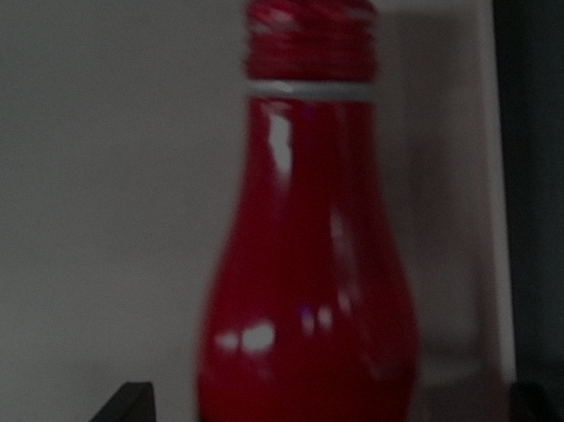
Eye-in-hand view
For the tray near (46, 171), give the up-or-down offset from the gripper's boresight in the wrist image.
2.1 inches up
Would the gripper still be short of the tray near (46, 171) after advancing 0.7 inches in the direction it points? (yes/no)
Yes
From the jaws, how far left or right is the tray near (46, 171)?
3.6 inches left
